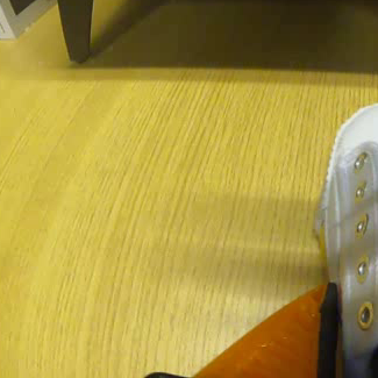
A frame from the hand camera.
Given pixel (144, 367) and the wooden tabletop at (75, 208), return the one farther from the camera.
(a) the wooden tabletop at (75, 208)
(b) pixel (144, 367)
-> (a) the wooden tabletop at (75, 208)
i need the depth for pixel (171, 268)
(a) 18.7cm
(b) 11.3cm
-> (a) 18.7cm
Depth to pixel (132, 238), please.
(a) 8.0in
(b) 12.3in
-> (a) 8.0in
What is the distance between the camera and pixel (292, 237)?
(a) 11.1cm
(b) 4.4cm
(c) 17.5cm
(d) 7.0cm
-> (c) 17.5cm
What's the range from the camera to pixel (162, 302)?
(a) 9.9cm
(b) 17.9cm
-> (b) 17.9cm
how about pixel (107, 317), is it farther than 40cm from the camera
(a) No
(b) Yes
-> (a) No
